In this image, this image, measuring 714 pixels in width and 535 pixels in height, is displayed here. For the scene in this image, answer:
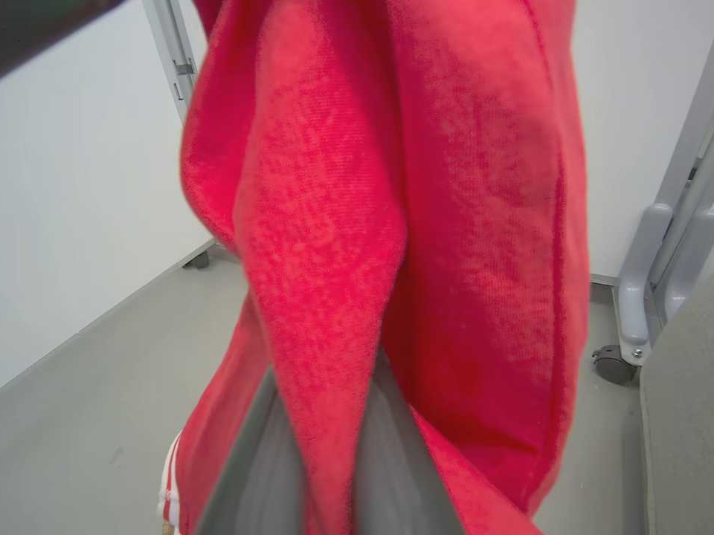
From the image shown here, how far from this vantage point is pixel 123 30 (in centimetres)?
64.1

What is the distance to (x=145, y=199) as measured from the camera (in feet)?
2.51

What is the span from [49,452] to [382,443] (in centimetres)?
81.7

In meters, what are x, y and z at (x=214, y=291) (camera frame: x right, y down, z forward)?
(-0.371, 0.064, 0.915)

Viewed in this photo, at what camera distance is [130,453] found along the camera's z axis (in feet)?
1.89

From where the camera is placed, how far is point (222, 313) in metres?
0.84

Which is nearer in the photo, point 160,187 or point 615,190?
point 615,190

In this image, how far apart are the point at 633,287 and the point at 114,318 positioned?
112.3 cm

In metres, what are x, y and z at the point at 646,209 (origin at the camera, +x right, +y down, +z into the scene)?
(0.477, -0.097, 0.644)

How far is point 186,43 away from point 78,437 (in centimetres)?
86.6

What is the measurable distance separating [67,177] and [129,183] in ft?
0.40

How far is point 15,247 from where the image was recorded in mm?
574

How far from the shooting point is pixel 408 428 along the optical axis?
6.6 centimetres

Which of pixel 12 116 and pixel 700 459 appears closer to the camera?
pixel 700 459

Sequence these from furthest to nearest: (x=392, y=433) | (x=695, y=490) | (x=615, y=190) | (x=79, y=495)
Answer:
(x=615, y=190)
(x=79, y=495)
(x=695, y=490)
(x=392, y=433)

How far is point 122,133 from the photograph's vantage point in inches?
27.03

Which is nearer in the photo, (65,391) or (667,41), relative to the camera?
(667,41)

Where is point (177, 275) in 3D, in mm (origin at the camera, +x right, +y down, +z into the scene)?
(-514, 23, 991)

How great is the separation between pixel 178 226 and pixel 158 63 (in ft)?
1.18

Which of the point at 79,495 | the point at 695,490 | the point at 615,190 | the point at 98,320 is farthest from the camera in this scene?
the point at 98,320

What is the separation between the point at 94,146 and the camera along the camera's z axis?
2.119 feet

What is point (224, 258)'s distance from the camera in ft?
3.37

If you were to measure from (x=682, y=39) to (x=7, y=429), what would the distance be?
129.0 cm
